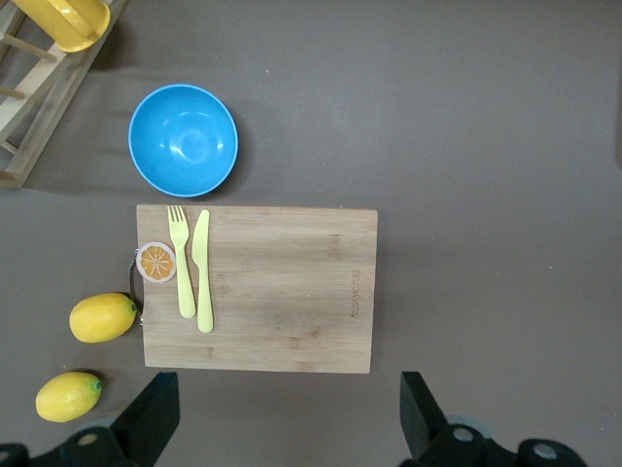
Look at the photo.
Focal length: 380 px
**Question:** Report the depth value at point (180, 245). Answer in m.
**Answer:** About 0.513 metres.

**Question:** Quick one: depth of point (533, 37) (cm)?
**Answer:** About 48.7 centimetres.

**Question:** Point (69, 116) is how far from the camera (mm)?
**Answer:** About 508 millimetres.

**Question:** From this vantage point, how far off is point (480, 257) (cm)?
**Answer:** About 53.1 centimetres.

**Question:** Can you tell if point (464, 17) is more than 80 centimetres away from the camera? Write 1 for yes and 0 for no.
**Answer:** 0

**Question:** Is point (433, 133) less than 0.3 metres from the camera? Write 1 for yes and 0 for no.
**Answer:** 0

